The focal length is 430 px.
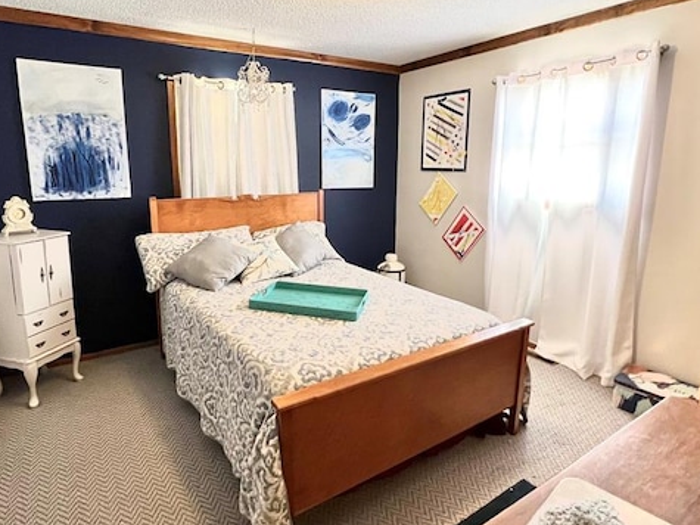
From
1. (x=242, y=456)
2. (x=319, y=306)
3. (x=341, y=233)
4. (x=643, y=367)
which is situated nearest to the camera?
(x=242, y=456)

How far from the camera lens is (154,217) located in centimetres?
298

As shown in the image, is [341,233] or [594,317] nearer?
[594,317]

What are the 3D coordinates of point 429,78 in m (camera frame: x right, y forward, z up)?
(0.73, 3.92, 1.71)

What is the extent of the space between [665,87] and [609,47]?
43 cm

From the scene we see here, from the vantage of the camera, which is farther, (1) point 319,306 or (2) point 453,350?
(1) point 319,306

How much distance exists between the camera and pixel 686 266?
2.60m

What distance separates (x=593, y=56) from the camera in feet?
9.11

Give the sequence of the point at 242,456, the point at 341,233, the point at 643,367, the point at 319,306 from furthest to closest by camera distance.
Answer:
1. the point at 341,233
2. the point at 643,367
3. the point at 319,306
4. the point at 242,456

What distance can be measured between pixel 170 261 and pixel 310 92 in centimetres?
196

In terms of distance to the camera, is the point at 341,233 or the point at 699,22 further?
the point at 341,233

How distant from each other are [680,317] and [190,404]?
2.94m

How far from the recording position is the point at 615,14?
2.62 m

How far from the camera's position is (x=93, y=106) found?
2770 millimetres

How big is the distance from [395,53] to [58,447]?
3.69m

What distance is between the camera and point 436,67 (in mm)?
3825

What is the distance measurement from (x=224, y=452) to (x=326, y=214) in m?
2.49

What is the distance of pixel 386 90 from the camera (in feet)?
13.8

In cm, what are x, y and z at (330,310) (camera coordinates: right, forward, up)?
(-10, 220, -24)

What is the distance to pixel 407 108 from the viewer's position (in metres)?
4.22

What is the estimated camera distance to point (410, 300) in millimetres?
2501

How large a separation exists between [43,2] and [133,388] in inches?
95.1

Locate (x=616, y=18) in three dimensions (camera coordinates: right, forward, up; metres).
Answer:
(1.63, 2.63, 1.50)
